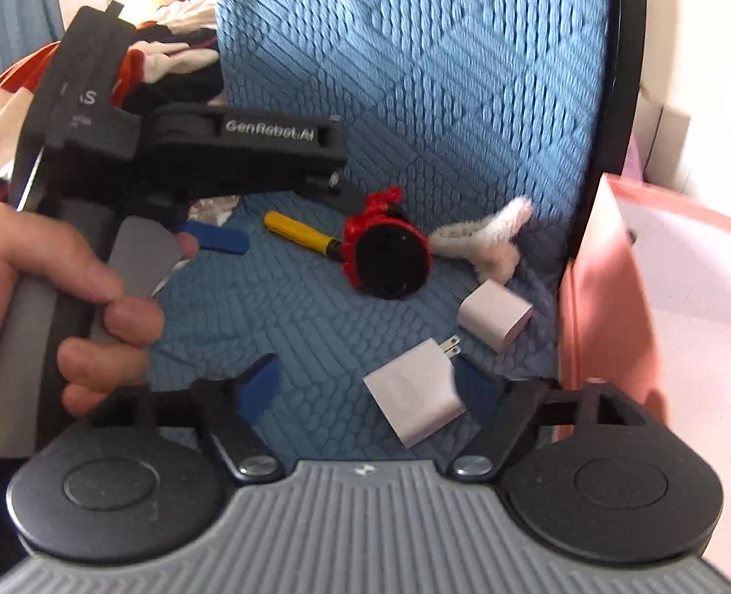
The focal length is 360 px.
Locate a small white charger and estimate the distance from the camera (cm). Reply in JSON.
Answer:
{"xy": [496, 315], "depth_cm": 25.7}

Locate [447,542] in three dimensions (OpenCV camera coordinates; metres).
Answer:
(0.011, 0.035, 0.042)

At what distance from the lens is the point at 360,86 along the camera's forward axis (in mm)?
277

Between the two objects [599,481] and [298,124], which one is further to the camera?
[298,124]

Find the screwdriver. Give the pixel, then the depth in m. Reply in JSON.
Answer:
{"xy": [299, 232], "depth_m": 0.353}

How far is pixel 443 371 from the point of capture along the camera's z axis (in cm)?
21.6

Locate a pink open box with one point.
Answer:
(656,313)

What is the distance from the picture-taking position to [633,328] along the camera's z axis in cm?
14.1

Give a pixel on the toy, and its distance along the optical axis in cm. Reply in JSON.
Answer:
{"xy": [385, 259], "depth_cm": 28.5}

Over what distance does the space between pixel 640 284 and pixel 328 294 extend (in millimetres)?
240

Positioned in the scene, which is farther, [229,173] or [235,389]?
[229,173]

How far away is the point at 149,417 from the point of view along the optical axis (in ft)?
0.230

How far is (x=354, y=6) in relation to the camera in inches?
8.93

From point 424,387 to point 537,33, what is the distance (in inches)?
10.23

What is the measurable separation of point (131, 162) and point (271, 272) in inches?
8.62

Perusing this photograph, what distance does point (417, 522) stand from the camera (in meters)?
0.047

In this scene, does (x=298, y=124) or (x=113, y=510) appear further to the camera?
(x=298, y=124)

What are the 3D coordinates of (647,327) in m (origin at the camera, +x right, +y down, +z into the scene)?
(0.125, 0.016, 0.127)

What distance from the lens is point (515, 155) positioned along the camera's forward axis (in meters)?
0.264

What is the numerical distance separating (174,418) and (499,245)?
26.5cm

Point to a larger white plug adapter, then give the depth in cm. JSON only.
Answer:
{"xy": [417, 394], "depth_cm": 21.2}

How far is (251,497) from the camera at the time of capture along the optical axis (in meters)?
0.051
